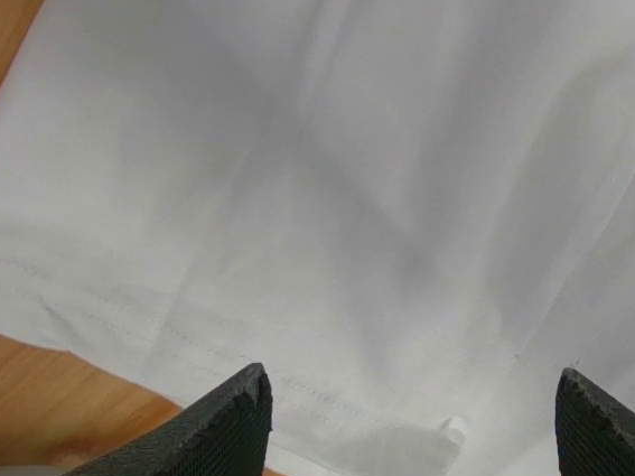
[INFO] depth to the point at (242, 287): 214 millimetres
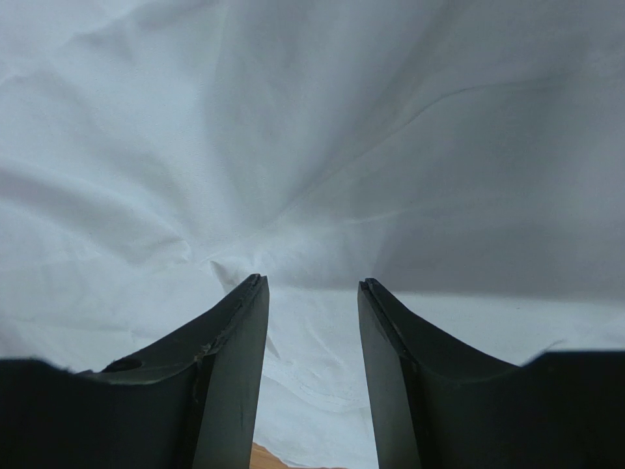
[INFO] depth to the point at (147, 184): 185 millimetres
